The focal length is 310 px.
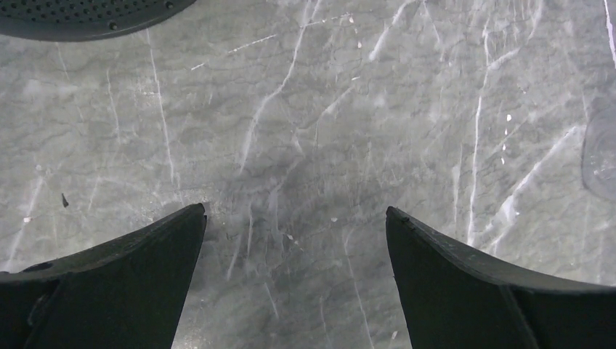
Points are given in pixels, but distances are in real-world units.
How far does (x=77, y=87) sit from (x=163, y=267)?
0.368 feet

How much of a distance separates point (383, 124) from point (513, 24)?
0.123 metres

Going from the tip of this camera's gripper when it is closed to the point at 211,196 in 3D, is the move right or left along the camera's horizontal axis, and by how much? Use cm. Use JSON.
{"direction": "left", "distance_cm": 4.5}

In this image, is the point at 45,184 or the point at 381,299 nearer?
the point at 45,184

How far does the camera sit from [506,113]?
0.206m

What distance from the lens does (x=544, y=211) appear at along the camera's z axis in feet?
0.676

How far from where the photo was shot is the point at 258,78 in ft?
0.573

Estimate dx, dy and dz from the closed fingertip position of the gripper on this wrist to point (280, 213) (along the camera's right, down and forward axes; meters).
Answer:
(-0.008, 0.003, 0.022)

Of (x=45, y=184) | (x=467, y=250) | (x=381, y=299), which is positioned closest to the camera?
(x=467, y=250)

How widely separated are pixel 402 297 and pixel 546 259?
0.144 m

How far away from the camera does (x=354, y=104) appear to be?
18.5cm

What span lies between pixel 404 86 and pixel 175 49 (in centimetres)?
13.3

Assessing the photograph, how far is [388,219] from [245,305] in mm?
86

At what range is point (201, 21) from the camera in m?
0.171

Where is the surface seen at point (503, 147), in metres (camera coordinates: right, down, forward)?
(0.128, -0.019, 0.203)

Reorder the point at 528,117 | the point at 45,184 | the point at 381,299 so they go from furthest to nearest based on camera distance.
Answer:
the point at 528,117
the point at 381,299
the point at 45,184

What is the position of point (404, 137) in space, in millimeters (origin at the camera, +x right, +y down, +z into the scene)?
(59, -24, 190)

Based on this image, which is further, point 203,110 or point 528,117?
point 528,117

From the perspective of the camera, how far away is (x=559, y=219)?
0.682 ft

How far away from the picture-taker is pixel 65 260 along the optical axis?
83 mm

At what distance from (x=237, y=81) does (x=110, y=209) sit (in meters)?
0.092

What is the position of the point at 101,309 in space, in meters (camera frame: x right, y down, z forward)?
(-0.050, 0.032, 0.076)

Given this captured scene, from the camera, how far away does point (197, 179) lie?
16.4 centimetres

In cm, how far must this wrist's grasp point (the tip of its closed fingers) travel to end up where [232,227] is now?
3.9

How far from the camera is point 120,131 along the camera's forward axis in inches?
6.24

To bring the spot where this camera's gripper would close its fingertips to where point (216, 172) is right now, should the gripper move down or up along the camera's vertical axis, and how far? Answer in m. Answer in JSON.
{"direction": "up", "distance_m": 0.019}

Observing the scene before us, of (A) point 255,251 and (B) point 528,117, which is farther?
(B) point 528,117
